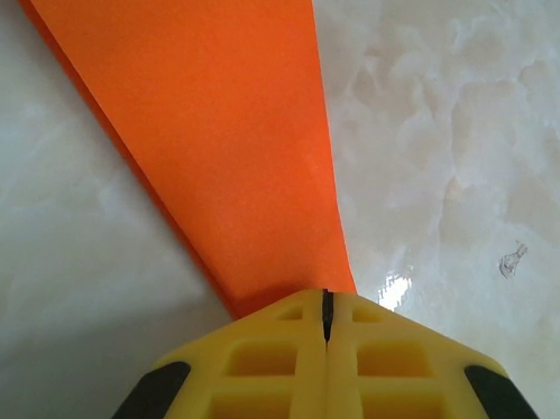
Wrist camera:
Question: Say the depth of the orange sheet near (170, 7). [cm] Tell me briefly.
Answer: Around 9.5 cm.

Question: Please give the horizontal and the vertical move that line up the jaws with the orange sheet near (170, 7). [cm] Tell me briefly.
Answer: That's 3.4 cm left and 5.9 cm up.

